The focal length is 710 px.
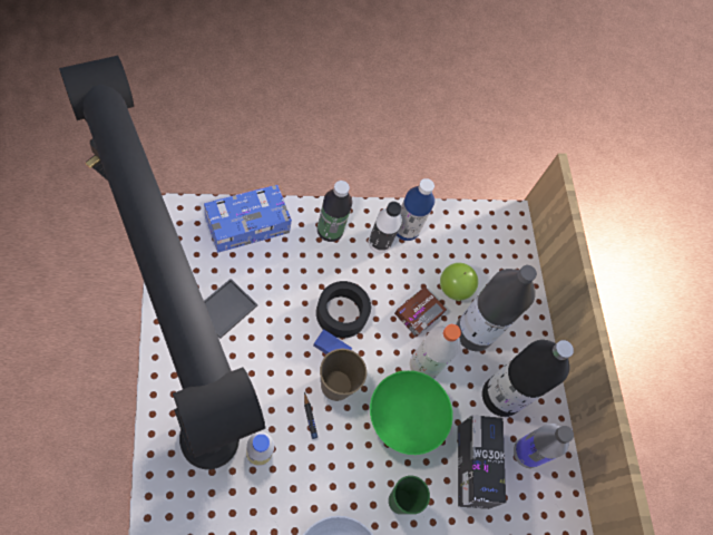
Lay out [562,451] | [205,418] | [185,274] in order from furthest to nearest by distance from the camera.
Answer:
[562,451], [185,274], [205,418]

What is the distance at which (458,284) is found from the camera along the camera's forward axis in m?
1.497

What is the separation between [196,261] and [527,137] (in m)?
1.580

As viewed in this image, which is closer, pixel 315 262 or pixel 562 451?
pixel 562 451

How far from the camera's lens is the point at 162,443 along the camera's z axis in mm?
1333

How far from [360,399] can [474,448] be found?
0.247m

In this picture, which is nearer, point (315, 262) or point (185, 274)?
point (185, 274)

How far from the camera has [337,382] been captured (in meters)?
1.432

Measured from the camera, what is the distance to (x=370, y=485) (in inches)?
53.59

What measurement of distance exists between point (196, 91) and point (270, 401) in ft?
4.797

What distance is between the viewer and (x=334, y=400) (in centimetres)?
141.6

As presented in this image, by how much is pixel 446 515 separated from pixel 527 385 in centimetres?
30.7

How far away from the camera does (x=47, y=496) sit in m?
1.874

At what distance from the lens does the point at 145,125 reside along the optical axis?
2.405m

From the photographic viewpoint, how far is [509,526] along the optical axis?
1.370 meters

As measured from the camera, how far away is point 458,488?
4.532ft

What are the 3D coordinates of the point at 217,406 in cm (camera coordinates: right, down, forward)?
(-16.5, 16.5, 84.5)

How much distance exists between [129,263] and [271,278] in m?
0.852

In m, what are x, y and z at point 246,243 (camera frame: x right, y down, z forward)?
(-0.236, -0.052, 1.527)

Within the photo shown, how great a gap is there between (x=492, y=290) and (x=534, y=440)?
29.7 centimetres

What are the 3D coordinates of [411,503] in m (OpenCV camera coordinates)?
(0.105, 0.450, 1.353)

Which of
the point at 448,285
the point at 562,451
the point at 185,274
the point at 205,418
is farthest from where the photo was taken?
the point at 448,285
